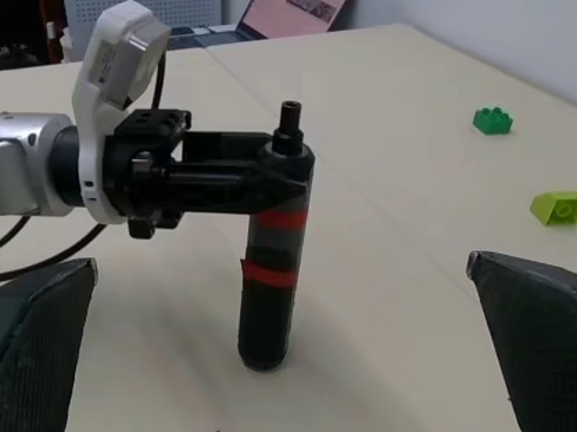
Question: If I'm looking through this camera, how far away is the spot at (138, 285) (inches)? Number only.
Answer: 15.5

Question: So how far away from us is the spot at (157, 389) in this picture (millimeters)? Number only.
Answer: 324

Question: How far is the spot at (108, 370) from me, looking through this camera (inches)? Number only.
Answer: 13.0

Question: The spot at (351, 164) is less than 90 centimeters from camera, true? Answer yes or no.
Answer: Yes.

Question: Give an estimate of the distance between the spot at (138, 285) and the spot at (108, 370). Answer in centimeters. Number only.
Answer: 7.7

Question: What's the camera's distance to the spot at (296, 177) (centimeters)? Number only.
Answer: 26.4

